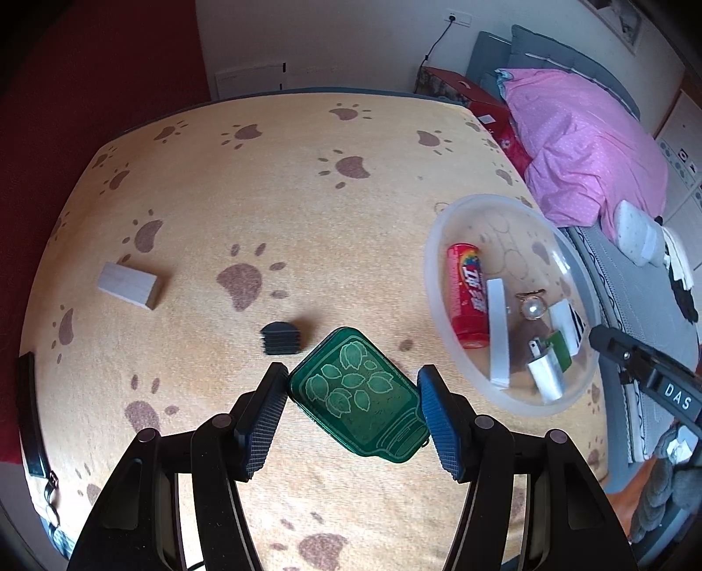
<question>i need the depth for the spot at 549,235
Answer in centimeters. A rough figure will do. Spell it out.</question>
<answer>twenty-six centimetres</answer>
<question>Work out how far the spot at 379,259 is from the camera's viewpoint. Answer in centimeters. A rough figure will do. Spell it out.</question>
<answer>twenty-four centimetres</answer>
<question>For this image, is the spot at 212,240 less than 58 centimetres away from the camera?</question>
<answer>yes</answer>
